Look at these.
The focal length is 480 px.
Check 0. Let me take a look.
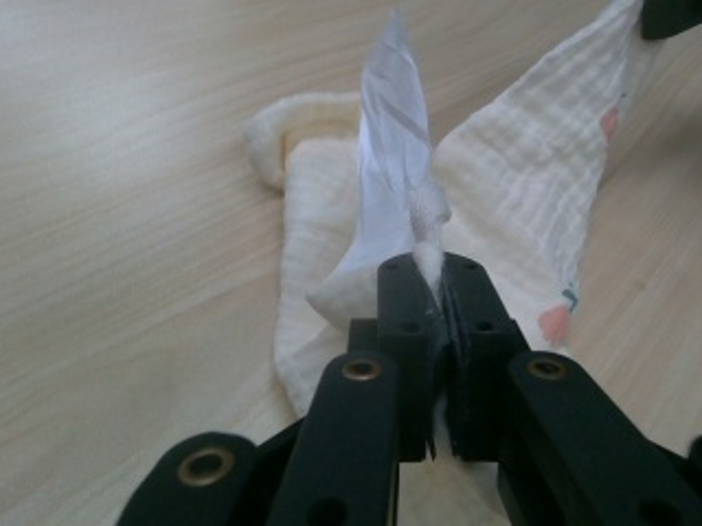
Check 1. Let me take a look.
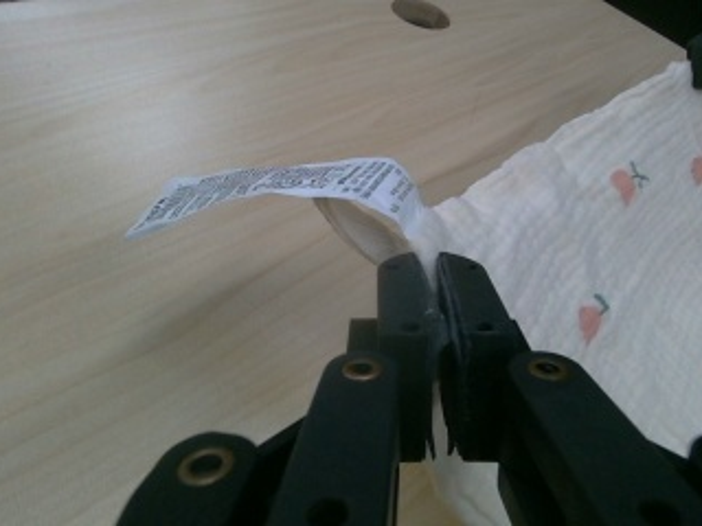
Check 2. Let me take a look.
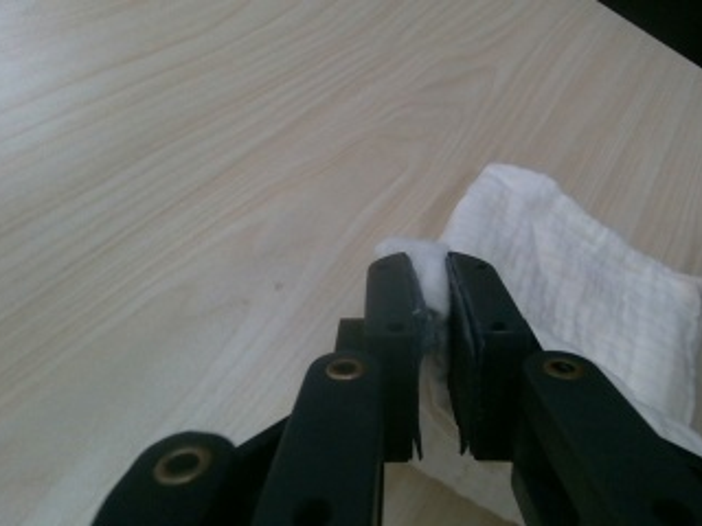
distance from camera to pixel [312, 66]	271 millimeters
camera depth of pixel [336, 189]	230 millimeters
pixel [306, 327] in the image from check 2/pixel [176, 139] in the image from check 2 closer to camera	pixel [306, 327] in the image from check 2
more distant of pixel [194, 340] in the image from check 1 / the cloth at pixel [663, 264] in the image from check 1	the cloth at pixel [663, 264] in the image from check 1
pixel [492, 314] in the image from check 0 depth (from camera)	80 millimeters
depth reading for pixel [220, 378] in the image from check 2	173 millimeters
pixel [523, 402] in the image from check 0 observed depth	63 millimeters
